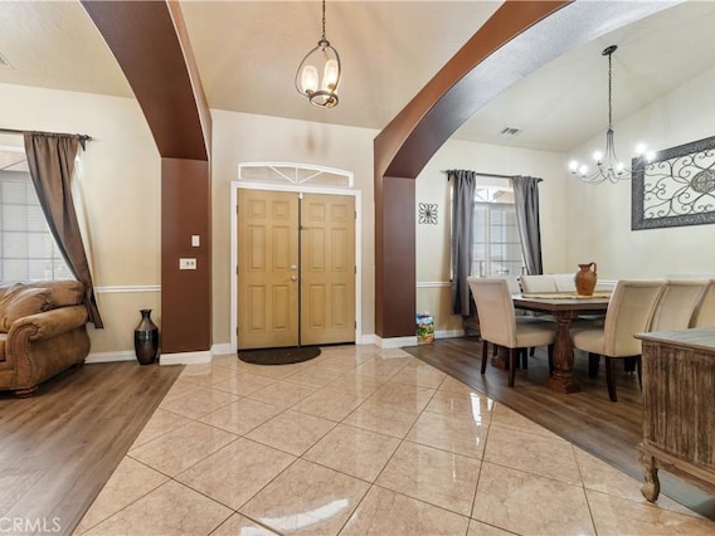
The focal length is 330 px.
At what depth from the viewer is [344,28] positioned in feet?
9.20

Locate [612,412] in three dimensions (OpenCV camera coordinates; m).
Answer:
(1.86, 1.06, 2.47)

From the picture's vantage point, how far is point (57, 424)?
2.16 meters

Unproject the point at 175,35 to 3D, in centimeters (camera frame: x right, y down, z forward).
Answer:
(-113, -144, 198)

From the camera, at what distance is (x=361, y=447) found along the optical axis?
196 cm

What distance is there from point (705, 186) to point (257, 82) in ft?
17.2

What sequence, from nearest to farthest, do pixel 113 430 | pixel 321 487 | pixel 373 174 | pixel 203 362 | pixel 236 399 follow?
pixel 321 487
pixel 113 430
pixel 236 399
pixel 203 362
pixel 373 174

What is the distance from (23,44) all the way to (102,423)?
10.9 ft

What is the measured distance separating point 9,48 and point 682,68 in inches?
273

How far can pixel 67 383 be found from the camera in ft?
9.52

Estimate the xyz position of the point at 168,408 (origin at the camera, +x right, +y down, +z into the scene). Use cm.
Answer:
(-145, 107, 244)

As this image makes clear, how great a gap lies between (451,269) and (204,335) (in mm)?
3428

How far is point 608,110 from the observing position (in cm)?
459

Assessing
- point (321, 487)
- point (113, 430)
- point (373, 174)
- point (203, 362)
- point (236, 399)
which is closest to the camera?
point (321, 487)

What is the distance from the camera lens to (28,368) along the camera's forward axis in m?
2.55

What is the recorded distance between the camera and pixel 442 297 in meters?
4.93

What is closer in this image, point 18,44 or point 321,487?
point 321,487

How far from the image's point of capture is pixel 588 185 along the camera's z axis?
17.4ft

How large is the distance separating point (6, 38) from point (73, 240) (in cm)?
181

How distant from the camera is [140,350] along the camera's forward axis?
342 centimetres

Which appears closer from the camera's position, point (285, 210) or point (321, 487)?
point (321, 487)

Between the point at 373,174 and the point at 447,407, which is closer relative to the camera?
the point at 447,407

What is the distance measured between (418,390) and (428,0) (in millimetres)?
3161
